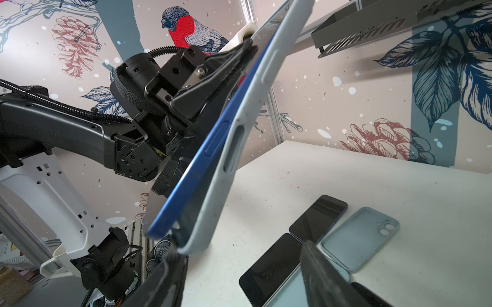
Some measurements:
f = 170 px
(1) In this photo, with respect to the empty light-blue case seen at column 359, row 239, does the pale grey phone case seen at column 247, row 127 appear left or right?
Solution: Left
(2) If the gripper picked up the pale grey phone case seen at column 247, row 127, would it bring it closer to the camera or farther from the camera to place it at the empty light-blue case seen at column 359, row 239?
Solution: Farther
